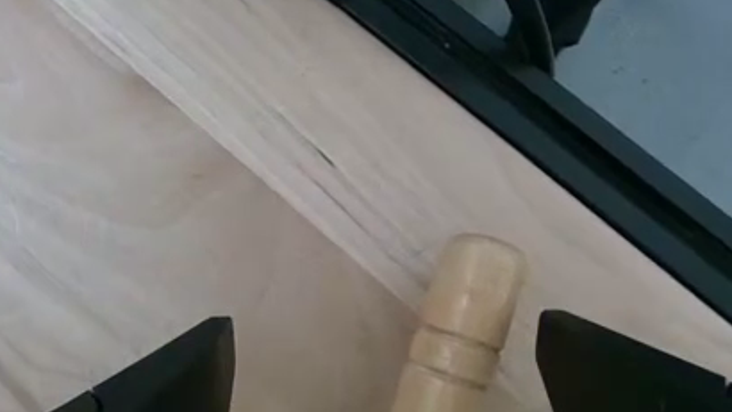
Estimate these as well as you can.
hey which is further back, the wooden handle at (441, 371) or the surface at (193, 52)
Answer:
The surface at (193, 52)
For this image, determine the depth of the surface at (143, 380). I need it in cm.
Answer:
7.5 cm
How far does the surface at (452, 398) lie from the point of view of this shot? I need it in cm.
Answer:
11.3 cm
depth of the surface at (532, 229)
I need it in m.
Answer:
0.128 m
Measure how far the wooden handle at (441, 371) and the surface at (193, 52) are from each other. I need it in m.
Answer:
0.090 m
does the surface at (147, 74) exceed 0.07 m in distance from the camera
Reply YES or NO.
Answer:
YES
